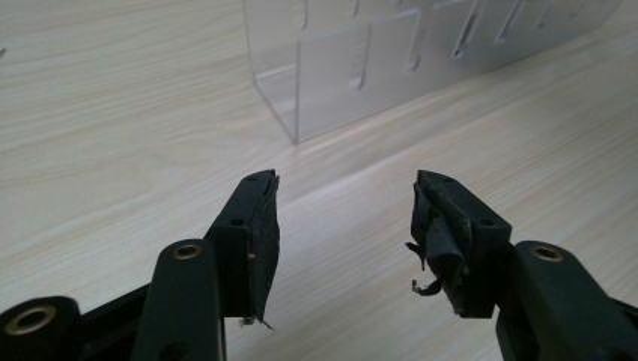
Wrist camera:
Between the spot at pixel (318, 98) and the spot at pixel (166, 280), what's closest to the camera? Reply in plain English.
Closer: the spot at pixel (166, 280)
how much farther is the spot at pixel (184, 143) compared to the spot at pixel (474, 245)
Reply in plain English.
Roughly 11.8 centimeters farther from the camera.
Kindly provide the distance between the spot at pixel (318, 98) and the spot at pixel (184, 143). Reply in plain English.
Roughly 8.3 centimeters.
